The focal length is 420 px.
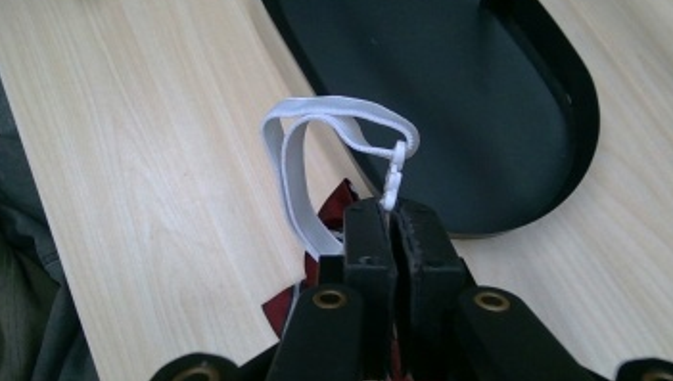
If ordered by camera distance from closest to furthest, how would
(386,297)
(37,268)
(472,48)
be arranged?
(386,297) < (472,48) < (37,268)

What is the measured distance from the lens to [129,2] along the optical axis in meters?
0.332

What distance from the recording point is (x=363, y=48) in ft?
0.999

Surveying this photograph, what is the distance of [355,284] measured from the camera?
0.075 meters

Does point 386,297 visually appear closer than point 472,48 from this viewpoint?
Yes

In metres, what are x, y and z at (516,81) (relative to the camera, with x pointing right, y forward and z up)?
(0.126, 0.289, 0.076)

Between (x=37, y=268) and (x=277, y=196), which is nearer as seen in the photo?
(x=277, y=196)

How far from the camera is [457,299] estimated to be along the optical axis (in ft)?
0.232

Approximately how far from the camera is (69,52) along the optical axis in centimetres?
32.5

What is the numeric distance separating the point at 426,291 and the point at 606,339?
9.46 inches

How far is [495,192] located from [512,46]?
108 millimetres

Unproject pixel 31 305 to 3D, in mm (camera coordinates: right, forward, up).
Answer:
(-259, 354, -98)

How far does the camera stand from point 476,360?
0.060m

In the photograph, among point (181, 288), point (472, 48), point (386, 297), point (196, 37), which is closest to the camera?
point (386, 297)

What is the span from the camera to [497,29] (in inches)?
11.76

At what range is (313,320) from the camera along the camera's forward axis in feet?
0.211

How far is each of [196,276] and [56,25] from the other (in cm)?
23.3

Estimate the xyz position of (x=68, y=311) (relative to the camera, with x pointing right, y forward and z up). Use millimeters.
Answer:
(-236, 366, -106)

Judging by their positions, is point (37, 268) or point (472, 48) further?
point (37, 268)

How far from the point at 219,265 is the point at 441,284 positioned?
22.8 centimetres

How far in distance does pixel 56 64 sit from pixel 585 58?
1.285 ft

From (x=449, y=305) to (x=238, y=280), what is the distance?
0.221m

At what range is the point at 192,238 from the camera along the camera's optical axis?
283 millimetres
